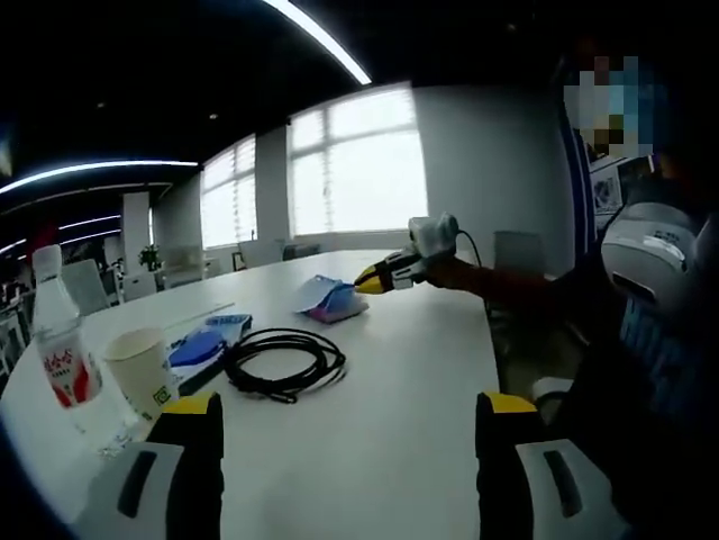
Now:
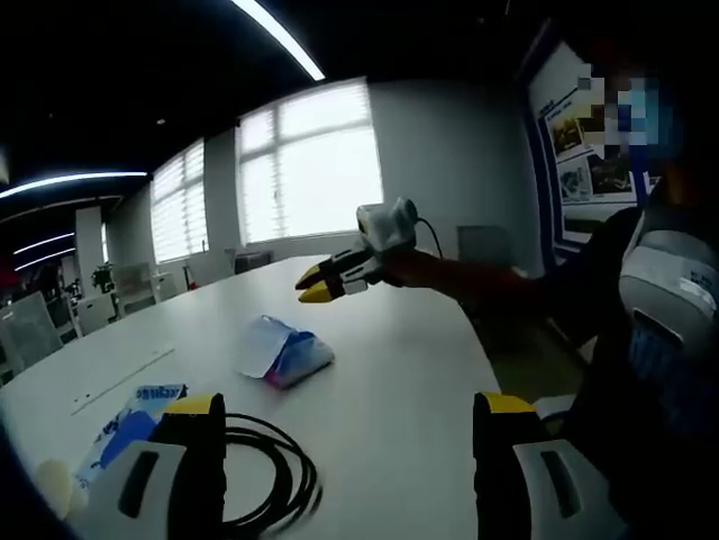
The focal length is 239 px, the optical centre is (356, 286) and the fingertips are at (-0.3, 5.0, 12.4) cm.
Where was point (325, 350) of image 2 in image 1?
[362, 300]
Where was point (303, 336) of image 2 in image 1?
[346, 286]
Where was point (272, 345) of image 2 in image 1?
[321, 291]
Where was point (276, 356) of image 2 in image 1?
[325, 297]
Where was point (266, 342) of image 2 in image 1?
[317, 290]
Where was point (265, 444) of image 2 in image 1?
[310, 347]
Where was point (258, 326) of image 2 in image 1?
[310, 283]
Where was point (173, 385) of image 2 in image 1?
[242, 315]
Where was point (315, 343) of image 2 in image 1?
[354, 293]
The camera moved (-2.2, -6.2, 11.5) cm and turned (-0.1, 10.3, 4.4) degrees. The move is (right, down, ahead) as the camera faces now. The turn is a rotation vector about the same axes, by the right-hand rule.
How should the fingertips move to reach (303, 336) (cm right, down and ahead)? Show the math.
Match in image 1: (346, 286)
Lens distortion: small
Without the rotation = (346, 286) rotated by (0.1, -10.3, -4.4) degrees = (302, 288)
Disparity in y = 288 - 336 = -48 px
Pixels from centre = 288 - 286 = 2 px
Depth = (focal length * move down - pixels from centre * move ahead) / disparity = (239 * (-6.2) - 2 * 11.5) / (-48) = (-1481.8 - 23) / (-48) = -1504.8 / (-48) = 31.3 cm
Right of the camera: about -7.1 cm
Down from the camera: about 6.8 cm
Offset = (right, down, depth) - fingertips = (-7.1, 6.8, 31.3) - (-0.3, 5.0, 12.4) = (-6.8, 1.8, 18.9) cm
Between the fingers? no
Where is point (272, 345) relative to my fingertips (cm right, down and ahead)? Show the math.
Match in image 1: (321, 291)
Lens distortion: too large to triangulate
Depth: about 29.1 cm
Right of the camera: about -11.0 cm
Down from the camera: about 7.8 cm
Offset = (right, down, depth) - fingertips = (-11.0, 7.8, 29.1) - (-0.3, 5.0, 12.4) = (-10.7, 2.8, 16.7) cm
Between the fingers? no
